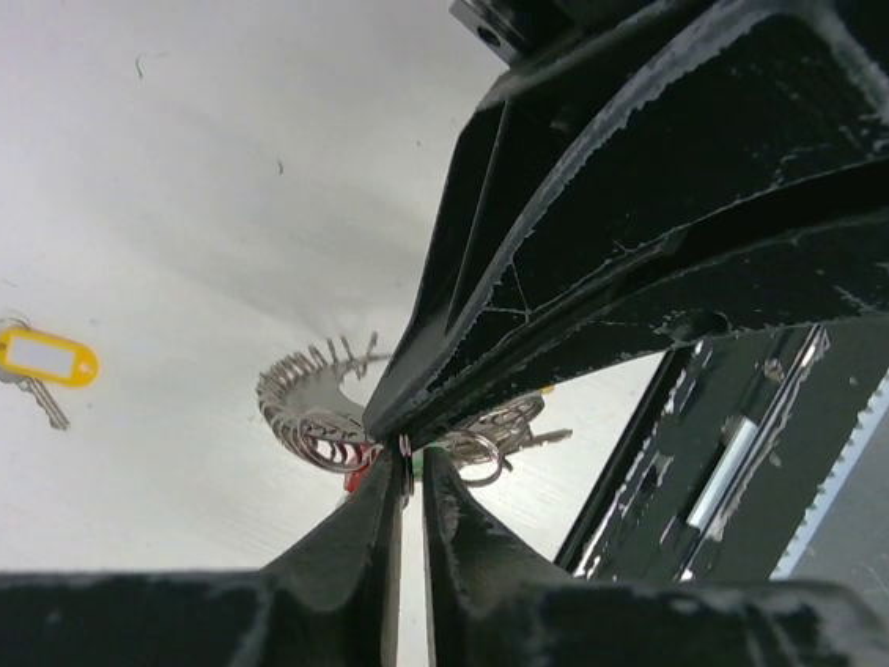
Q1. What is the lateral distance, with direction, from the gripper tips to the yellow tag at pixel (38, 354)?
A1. Left 18.6 cm

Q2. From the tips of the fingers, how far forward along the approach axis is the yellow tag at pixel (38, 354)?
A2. 12.2 cm

